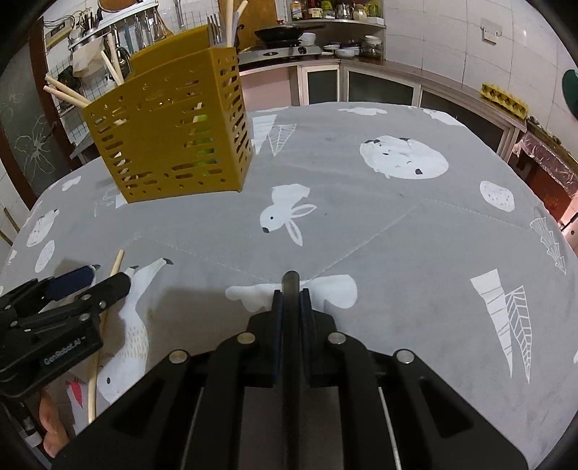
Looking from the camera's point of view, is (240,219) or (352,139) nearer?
(240,219)

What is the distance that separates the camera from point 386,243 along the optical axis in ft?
0.48

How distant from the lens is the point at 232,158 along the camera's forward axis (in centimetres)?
17.6

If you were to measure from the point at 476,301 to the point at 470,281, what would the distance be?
0.02 metres

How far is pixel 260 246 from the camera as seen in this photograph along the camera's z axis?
153 mm

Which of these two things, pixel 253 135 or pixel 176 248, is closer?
pixel 176 248

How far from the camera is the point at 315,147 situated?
0.760ft

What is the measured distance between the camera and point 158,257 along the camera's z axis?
15.4 cm

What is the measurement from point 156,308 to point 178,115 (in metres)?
0.15

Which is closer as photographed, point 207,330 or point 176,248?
point 207,330

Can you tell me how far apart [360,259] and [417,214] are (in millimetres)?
70

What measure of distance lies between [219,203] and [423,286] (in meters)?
0.17

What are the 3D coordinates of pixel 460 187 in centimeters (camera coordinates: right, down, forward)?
(17.9, -5.2, 17.8)

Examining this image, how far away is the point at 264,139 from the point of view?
257 mm

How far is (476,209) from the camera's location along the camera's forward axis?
0.518 feet

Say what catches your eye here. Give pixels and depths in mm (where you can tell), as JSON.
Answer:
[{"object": "grey cloth", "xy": [397, 224], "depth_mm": 155}, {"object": "dark handle", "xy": [290, 289], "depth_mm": 128}, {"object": "pan", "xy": [282, 39]}]

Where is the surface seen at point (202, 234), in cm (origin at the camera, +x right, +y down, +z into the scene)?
(-6.8, -0.2, 16.5)

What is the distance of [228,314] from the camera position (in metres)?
0.12
